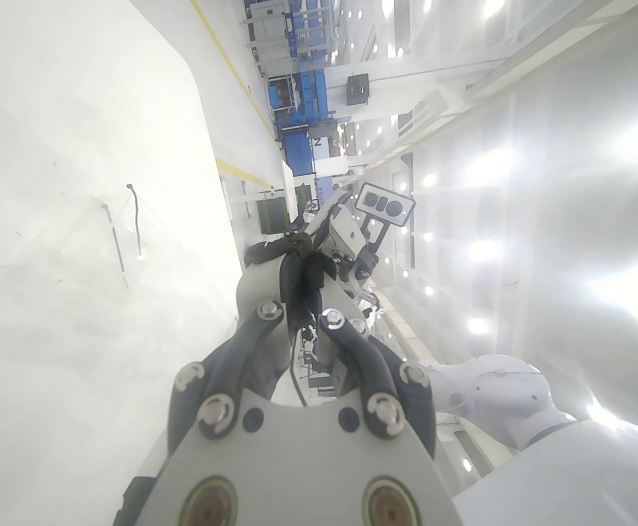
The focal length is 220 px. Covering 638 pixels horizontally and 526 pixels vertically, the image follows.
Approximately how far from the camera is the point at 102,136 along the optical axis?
0.887 ft

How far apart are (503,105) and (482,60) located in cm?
91.7

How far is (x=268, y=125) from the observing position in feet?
15.944

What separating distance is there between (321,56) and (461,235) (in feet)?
15.334

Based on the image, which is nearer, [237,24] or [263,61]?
[237,24]

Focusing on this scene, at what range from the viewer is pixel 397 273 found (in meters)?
6.647

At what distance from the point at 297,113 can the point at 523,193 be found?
4815 mm

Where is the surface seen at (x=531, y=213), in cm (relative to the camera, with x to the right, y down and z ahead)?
(357.4, -75.2, 353.5)

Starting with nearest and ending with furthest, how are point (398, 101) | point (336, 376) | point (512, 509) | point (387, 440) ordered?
point (387, 440)
point (336, 376)
point (512, 509)
point (398, 101)

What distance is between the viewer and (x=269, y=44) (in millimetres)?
4184

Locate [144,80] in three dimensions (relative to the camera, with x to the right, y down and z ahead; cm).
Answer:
(-25.7, -28.6, 35.2)

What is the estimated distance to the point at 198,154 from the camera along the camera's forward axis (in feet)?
1.606

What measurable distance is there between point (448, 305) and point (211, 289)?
5831 mm

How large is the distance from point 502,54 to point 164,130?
5848 mm

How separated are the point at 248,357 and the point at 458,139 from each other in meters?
6.041

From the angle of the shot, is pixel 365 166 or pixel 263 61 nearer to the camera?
pixel 263 61

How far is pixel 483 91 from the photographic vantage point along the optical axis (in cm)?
395.0

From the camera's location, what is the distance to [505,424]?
36.9 centimetres

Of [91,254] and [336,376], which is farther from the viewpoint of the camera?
[91,254]

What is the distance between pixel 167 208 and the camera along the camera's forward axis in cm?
36.8

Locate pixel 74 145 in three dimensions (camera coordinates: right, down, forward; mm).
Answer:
(-247, -124, 237)

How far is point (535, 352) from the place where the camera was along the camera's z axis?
361.0 centimetres

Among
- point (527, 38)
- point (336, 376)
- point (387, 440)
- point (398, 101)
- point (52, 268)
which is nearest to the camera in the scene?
point (387, 440)
